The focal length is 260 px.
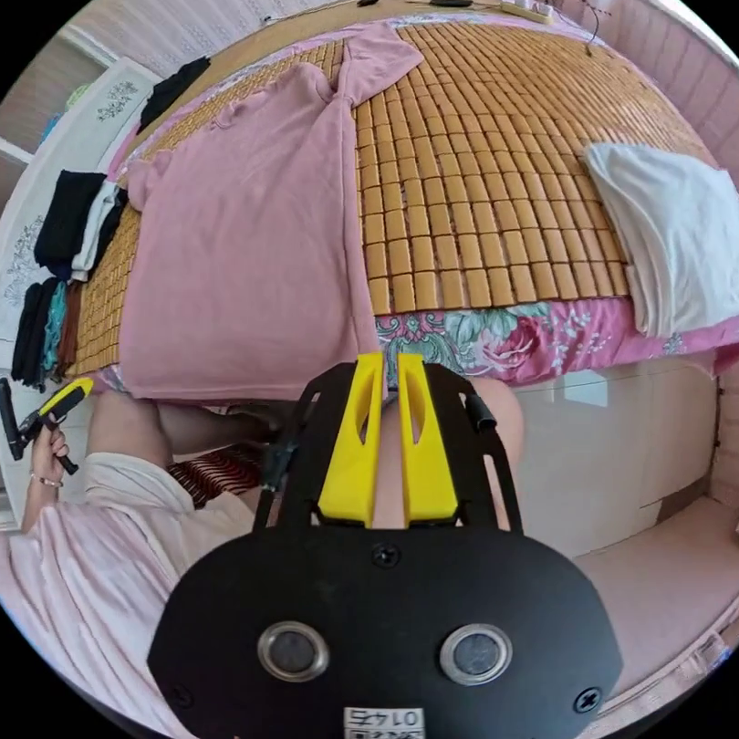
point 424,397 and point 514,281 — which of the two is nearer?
point 424,397

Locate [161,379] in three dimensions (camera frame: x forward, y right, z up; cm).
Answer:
(31.1, -31.0, -2.0)

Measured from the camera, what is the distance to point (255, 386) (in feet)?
0.885

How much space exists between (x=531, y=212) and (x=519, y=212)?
0.53 inches

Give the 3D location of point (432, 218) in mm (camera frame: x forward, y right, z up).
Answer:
(220, 61, 149)

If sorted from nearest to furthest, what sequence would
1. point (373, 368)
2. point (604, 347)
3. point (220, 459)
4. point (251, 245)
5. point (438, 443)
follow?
point (438, 443), point (373, 368), point (604, 347), point (251, 245), point (220, 459)

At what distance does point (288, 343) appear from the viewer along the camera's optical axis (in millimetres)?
253

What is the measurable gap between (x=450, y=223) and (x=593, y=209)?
0.559ft

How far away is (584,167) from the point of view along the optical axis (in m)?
0.170

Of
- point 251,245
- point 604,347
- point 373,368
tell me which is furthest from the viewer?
point 251,245

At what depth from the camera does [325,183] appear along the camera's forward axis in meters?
0.243

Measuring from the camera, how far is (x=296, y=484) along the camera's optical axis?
0.066 m

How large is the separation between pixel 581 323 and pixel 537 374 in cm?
6.7

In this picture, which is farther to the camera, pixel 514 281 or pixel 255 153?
pixel 255 153

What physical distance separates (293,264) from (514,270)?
22.2 cm

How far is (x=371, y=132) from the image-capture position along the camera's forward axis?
9.43 inches

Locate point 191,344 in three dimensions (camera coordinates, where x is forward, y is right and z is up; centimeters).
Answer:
(28.8, -23.4, 2.9)

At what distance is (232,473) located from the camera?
1.187 feet

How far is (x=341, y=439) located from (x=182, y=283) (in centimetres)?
37.0

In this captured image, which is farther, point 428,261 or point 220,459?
point 220,459

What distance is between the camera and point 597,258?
6.84 inches

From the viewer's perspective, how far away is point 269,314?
0.257 m

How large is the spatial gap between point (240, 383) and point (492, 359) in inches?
10.60
